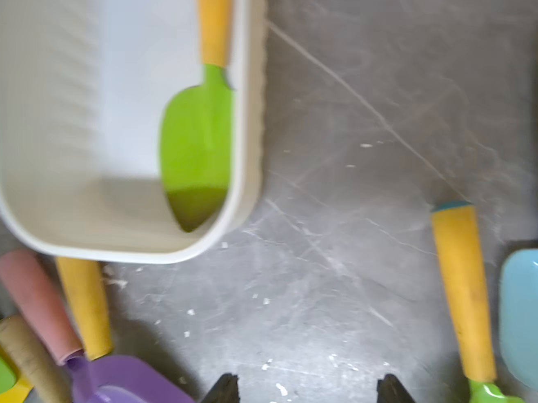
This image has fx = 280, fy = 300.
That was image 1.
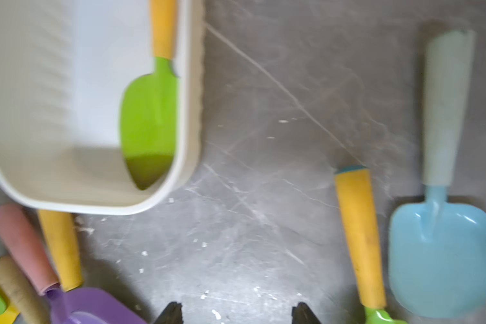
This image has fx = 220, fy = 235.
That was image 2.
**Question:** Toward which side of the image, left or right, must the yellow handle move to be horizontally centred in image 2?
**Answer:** Left.

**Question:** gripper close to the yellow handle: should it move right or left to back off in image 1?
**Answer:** Left.

